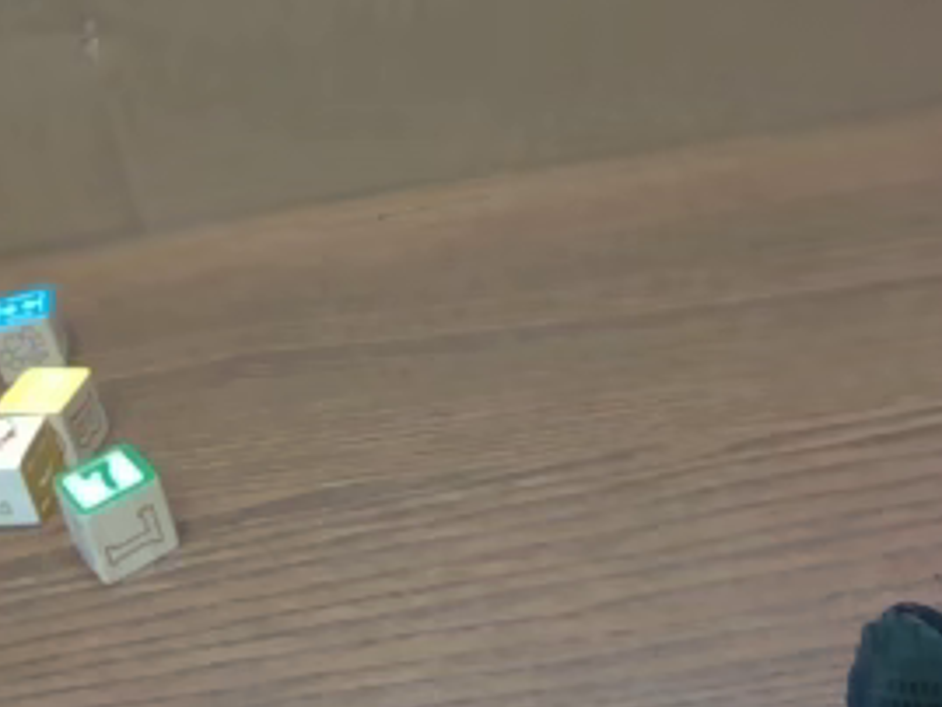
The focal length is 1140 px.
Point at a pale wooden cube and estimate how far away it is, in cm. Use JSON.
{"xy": [8, 460], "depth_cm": 41.5}
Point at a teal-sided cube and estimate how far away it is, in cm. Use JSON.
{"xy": [106, 491], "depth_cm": 38.3}
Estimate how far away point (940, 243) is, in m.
0.478
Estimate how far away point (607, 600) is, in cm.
33.7
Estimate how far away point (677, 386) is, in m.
0.423
